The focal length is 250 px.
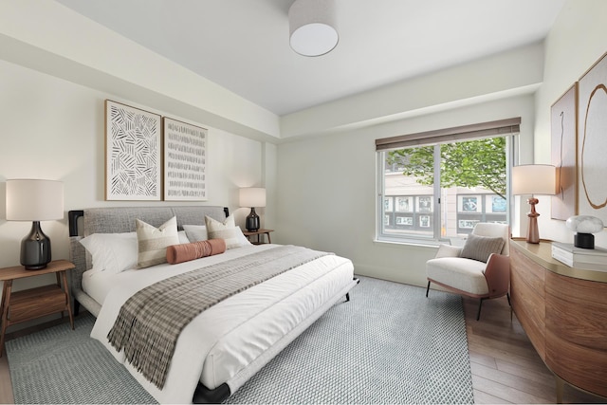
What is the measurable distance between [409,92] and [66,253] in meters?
4.24

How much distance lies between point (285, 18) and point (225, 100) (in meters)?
1.59

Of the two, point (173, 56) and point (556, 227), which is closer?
point (556, 227)

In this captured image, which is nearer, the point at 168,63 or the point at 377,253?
the point at 168,63

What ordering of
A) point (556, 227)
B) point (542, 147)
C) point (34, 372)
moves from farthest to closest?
point (542, 147) → point (556, 227) → point (34, 372)

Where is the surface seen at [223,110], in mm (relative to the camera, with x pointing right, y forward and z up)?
(-1095, 3357, 1257)

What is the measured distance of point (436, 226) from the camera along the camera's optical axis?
11.2 feet

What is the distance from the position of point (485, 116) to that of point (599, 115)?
1539mm

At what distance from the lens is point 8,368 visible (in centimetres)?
170

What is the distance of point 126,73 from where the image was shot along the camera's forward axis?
2383 mm

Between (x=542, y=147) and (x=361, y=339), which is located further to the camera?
(x=542, y=147)

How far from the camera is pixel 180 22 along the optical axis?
2145mm

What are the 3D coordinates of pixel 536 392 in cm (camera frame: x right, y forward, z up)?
(141, 149, -115)

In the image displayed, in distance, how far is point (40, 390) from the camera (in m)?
1.50

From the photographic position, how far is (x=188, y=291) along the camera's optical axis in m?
1.64

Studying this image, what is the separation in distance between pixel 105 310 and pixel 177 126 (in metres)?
2.34

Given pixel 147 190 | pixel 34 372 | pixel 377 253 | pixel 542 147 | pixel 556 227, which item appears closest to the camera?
pixel 34 372

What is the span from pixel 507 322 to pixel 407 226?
1.64 m

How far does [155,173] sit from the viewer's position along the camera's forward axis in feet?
10.1

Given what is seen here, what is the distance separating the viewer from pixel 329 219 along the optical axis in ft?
13.8

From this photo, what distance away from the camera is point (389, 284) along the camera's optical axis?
346 centimetres

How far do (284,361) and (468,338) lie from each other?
61.9 inches

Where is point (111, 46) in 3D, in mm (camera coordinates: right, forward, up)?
(-1771, 2266, 1434)
